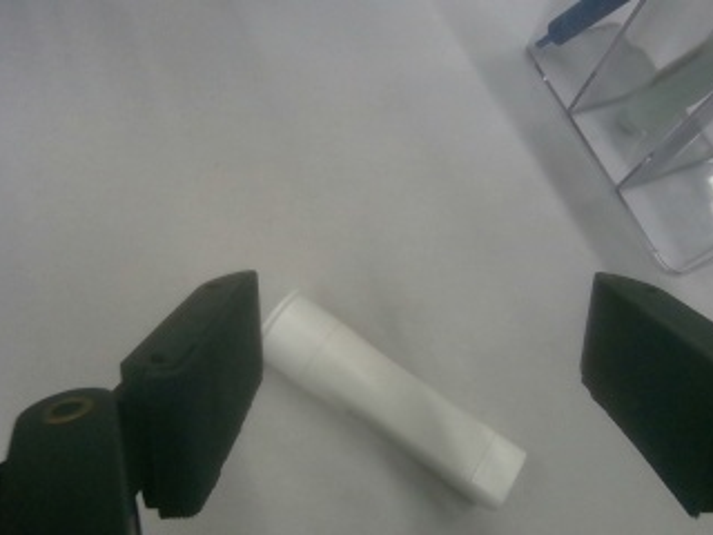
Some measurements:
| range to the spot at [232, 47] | 21.6 centimetres |
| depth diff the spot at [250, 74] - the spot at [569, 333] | 3.3 centimetres |
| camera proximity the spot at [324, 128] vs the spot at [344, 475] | the spot at [344, 475] |
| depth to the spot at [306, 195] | 19.2 centimetres |
